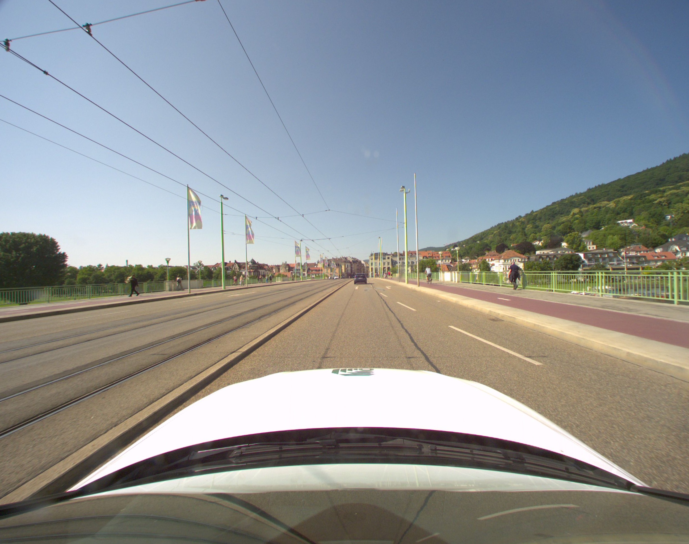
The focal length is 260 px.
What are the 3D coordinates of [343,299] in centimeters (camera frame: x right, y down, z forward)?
(-31, 164, 1462)

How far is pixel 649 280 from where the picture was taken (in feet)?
28.3

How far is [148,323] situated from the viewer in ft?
27.3

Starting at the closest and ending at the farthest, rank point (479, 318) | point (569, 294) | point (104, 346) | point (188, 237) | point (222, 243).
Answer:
point (104, 346) → point (479, 318) → point (569, 294) → point (188, 237) → point (222, 243)

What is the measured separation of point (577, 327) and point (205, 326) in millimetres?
9481

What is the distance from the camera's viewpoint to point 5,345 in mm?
5879

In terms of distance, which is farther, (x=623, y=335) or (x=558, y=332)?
(x=558, y=332)

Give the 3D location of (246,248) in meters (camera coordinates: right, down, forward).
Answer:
(-14.21, -2.97, 35.77)

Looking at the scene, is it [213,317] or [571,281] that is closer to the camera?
[213,317]

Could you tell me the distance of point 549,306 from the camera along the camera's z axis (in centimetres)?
865

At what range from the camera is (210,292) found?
85.7ft

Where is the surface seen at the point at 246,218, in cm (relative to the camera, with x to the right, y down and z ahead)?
(-1427, -711, 3573)

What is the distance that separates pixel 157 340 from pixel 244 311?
15.0ft

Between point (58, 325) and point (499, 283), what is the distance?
909 inches

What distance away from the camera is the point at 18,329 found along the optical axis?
9.10 meters

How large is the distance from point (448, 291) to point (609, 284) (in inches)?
286

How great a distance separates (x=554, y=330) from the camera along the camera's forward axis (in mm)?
5837

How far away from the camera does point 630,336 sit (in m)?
4.91

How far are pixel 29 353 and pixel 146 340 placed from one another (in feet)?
6.42

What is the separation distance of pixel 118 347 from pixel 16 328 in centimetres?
833

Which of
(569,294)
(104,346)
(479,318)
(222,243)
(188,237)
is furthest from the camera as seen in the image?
(222,243)

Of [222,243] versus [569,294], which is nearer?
[569,294]

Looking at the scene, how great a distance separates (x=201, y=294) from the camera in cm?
2455
